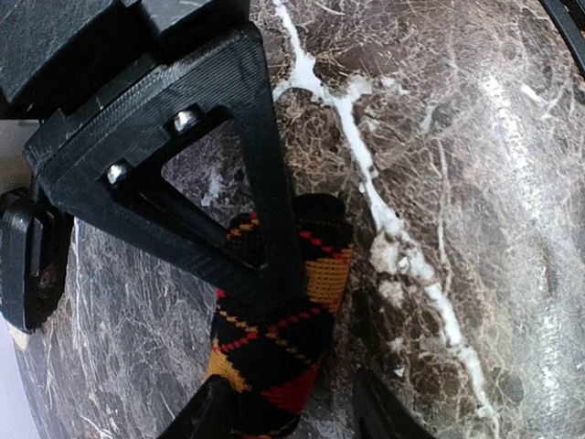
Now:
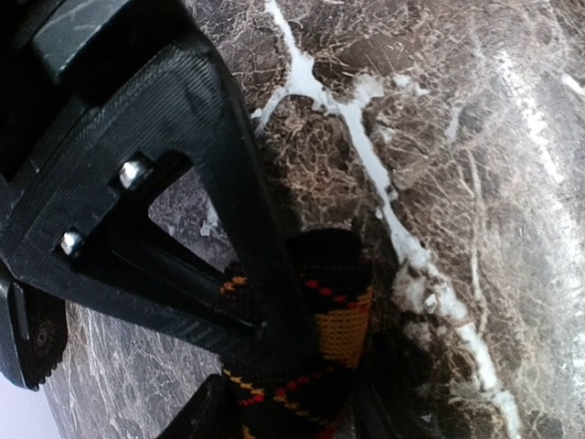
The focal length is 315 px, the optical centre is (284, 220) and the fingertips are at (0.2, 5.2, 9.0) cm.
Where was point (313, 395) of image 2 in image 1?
[301, 334]
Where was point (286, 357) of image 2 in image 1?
[280, 297]
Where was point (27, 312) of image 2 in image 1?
[42, 249]
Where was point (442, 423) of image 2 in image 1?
[414, 378]
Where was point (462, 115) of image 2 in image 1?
[435, 112]
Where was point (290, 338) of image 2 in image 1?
[285, 279]
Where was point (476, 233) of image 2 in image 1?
[442, 207]
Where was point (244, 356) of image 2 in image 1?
[245, 292]
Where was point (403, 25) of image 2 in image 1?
[393, 37]
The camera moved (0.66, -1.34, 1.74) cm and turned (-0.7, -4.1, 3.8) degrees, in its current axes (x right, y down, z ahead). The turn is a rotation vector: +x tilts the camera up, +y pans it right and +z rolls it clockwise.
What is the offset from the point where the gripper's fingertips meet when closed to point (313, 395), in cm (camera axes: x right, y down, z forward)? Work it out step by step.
In image 1: (301, 334)
Lens distortion: too large to triangulate
Depth ≈ 7.6 cm
Right of the camera ≈ 0.8 cm
Down from the camera ≈ 4.7 cm
From the fingertips = (right, down, depth) − fingertips = (0.8, 4.7, 7.6) − (0.2, 5.2, 9.0) = (0.6, -0.5, -1.4) cm
Would closing now pinch that exact spot? yes
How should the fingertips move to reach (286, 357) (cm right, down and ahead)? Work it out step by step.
In image 1: (280, 297)
Lens distortion: too large to triangulate
Depth ≈ 7.6 cm
Right of the camera ≈ 0.0 cm
Down from the camera ≈ 3.5 cm
From the fingertips = (right, down, depth) − fingertips = (0.0, 3.5, 7.6) − (0.2, 5.2, 9.0) = (-0.2, -1.7, -1.4) cm
Would closing now pinch that exact spot? no
